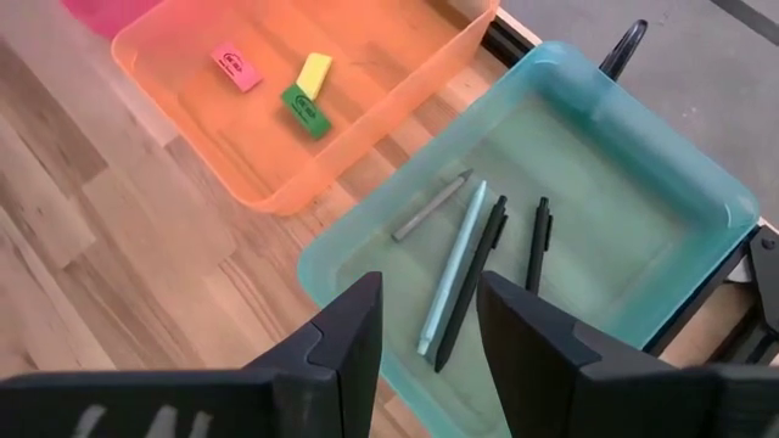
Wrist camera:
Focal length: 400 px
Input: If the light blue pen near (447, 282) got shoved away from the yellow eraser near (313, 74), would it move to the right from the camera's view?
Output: Yes.
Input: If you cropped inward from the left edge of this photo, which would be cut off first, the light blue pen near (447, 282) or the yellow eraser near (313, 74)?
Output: The yellow eraser.
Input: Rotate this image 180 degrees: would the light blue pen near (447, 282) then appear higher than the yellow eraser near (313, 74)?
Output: Yes.
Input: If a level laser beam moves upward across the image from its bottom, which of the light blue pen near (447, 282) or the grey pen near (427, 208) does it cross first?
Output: The light blue pen.
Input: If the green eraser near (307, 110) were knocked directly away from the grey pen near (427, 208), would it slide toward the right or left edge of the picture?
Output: Left.
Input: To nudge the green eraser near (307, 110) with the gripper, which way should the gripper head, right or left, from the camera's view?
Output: Left.
